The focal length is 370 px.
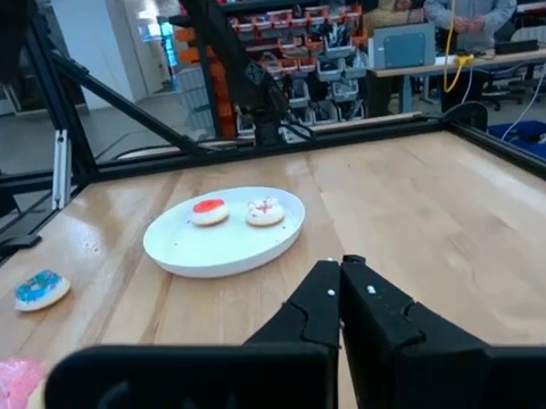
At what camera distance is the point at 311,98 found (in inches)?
90.57

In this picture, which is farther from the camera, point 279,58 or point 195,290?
point 279,58

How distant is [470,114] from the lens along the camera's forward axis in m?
0.72

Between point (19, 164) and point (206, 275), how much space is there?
3438mm

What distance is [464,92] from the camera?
2443mm

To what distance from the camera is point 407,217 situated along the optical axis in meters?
0.44

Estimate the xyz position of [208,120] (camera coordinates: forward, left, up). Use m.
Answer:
(2.692, 0.455, 0.601)

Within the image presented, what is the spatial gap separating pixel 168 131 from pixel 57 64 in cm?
20.9

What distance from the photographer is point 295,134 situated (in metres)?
0.76

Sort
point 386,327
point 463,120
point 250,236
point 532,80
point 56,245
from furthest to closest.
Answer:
1. point 532,80
2. point 463,120
3. point 56,245
4. point 250,236
5. point 386,327

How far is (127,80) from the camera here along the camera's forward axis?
4.71 metres

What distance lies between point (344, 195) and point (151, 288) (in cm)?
28.4

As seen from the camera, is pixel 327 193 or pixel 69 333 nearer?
pixel 69 333

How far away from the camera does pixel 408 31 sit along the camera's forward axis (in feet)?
6.88

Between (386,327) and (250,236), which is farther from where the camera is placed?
(250,236)

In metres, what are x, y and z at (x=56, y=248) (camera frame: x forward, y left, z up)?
(0.513, 0.288, -0.059)

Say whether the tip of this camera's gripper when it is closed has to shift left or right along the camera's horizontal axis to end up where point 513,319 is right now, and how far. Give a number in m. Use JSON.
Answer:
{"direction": "right", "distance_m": 0.170}

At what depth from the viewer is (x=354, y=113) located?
2271 millimetres

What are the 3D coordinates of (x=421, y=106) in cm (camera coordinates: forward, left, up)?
(299.3, -124.9, 82.7)

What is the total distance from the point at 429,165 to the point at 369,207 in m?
0.17

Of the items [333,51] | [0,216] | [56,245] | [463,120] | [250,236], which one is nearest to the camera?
[250,236]

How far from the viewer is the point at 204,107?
2.67m

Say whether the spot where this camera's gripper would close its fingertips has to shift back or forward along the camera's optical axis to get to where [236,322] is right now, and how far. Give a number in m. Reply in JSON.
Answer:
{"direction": "forward", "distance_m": 0.218}

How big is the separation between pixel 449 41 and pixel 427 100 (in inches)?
41.60

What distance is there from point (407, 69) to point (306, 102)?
2.079 ft

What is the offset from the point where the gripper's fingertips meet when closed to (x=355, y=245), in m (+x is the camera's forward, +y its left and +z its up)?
(0.298, -0.074, -0.028)

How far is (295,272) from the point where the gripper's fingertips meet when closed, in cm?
27.7
